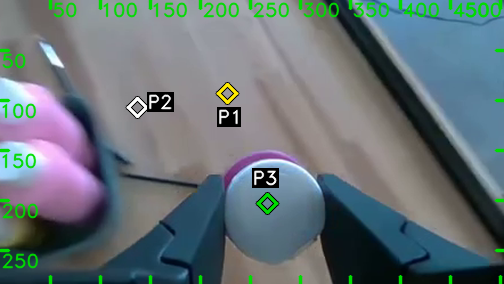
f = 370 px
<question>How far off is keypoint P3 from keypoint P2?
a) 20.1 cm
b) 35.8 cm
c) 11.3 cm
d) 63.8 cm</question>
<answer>b</answer>
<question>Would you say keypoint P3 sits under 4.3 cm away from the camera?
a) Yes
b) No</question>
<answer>b</answer>
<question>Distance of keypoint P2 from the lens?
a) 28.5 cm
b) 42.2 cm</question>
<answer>b</answer>
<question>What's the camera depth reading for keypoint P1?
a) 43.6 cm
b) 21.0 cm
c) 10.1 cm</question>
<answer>a</answer>
